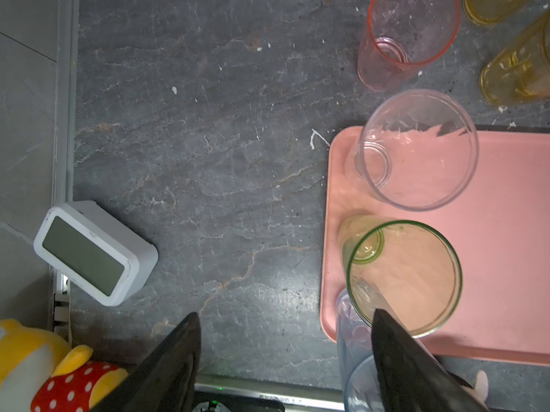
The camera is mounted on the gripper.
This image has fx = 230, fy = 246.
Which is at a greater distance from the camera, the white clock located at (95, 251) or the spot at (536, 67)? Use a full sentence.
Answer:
Measured from the camera, the farther of the white clock located at (95, 251) and the spot at (536, 67) is the white clock located at (95, 251).
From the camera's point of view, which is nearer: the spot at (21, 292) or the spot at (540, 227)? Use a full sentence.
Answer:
Between the spot at (21, 292) and the spot at (540, 227), the one more in the foreground is the spot at (540, 227).
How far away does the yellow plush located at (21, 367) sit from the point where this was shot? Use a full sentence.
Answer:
The yellow plush located at (21, 367) sits 30.3 cm from the camera.
